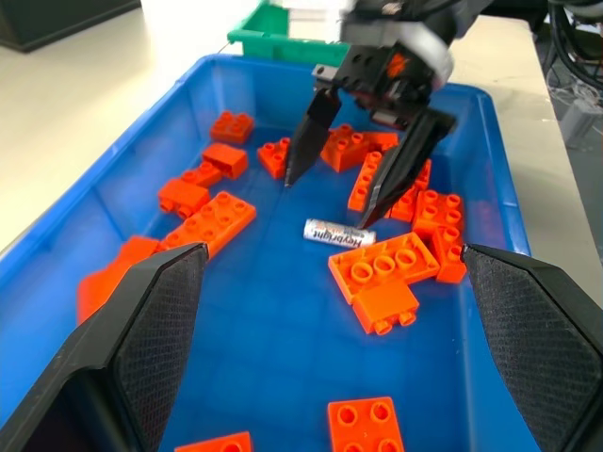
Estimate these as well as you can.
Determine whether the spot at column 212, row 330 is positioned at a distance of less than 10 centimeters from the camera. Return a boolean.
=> false
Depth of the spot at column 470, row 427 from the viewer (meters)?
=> around 0.166 meters
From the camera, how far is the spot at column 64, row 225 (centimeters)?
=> around 17.8 centimeters
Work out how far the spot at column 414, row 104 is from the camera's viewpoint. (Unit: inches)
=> around 8.4 inches
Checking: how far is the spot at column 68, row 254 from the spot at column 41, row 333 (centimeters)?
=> around 3.9 centimeters
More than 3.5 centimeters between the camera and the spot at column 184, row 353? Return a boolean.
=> true
